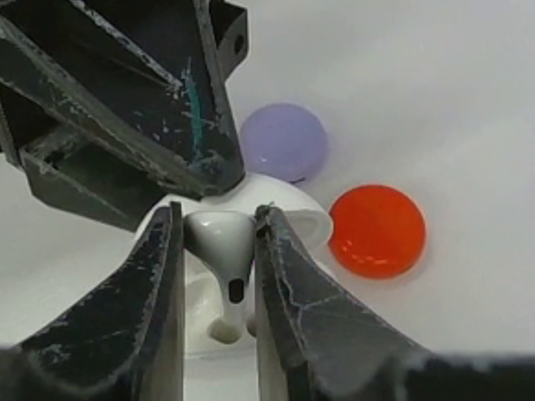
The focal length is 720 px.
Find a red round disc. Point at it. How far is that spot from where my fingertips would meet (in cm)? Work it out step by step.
Where the fingertips would meet: pixel (223, 220), depth ≈ 14.9 cm
Red round disc: pixel (382, 229), depth ≈ 35.0 cm
Forward = object depth − fingertip depth = 35.0 − 14.9 = 20.1 cm
Right of the fingertips ≈ 7.5 cm
Down from the fingertips ≈ 2.7 cm
Straight-line distance = √(forward² + right² + down²) = √(20.1² + 7.5² + 2.7²) = 21.6 cm
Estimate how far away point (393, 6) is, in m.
0.460
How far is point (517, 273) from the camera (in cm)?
35.0
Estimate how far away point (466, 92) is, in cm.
41.6
